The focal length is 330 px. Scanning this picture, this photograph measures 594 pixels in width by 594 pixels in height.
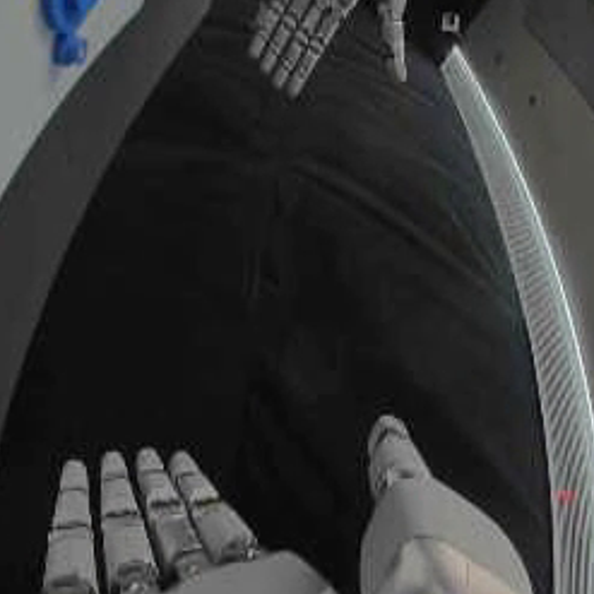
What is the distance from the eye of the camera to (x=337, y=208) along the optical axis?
991 millimetres

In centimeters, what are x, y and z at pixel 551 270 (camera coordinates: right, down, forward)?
(108.7, -13.5, 115.0)

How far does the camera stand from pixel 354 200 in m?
1.044

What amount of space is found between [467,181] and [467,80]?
0.948 metres

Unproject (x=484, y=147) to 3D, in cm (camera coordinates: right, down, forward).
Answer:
(110.6, -74.1, 170.1)

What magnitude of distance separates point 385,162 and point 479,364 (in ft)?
2.307

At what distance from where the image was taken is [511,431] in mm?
899

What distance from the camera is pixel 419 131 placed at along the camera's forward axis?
1.540 meters

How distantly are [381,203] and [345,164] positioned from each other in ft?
0.543

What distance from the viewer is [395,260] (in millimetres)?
992

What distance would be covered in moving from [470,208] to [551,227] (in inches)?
15.30

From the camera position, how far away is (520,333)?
1155 mm

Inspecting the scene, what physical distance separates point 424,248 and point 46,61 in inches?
43.57

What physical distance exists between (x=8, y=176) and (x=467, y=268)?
1.313 meters

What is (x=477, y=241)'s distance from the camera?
129.0 cm

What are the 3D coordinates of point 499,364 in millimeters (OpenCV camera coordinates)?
(717, 164, 1007)

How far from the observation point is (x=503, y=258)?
4.431 feet

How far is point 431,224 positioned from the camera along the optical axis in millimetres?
1181
